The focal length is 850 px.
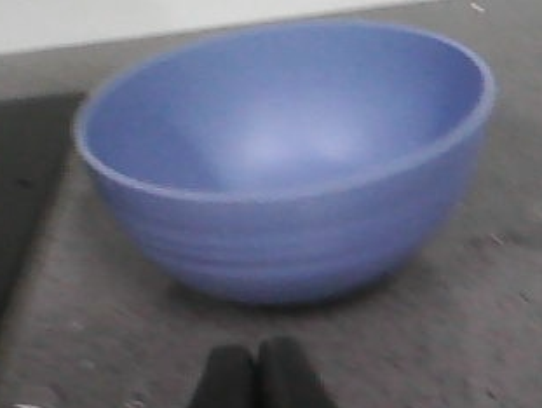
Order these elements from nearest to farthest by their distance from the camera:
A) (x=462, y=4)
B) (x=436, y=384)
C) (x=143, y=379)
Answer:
(x=436, y=384) < (x=143, y=379) < (x=462, y=4)

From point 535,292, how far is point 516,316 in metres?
0.01

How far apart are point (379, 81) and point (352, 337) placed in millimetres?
110

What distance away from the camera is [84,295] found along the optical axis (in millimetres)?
339

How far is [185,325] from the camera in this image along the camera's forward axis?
315 mm

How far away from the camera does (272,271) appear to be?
267mm

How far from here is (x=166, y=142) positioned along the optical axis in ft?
1.12

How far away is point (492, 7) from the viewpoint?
1.824 ft

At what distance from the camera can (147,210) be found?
265 mm

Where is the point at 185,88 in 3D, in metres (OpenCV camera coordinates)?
(-0.036, -0.049, 0.361)

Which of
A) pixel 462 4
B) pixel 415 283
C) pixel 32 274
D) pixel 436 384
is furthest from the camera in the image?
pixel 462 4

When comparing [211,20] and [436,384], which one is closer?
[436,384]

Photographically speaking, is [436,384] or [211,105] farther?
[211,105]

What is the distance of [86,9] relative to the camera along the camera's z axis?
57.4 centimetres

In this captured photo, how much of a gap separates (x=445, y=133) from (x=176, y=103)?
0.11m

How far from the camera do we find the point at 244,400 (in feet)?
0.32

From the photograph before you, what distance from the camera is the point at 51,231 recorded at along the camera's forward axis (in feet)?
1.27

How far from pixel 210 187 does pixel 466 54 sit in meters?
0.11

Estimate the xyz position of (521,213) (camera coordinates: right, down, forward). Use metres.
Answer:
(0.101, 0.004, 0.345)

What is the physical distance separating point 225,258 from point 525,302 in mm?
109

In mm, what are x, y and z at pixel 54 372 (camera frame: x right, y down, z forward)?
(-76, 59, 302)

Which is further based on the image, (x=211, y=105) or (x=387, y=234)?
(x=211, y=105)

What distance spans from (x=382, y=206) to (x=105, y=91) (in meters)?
0.13
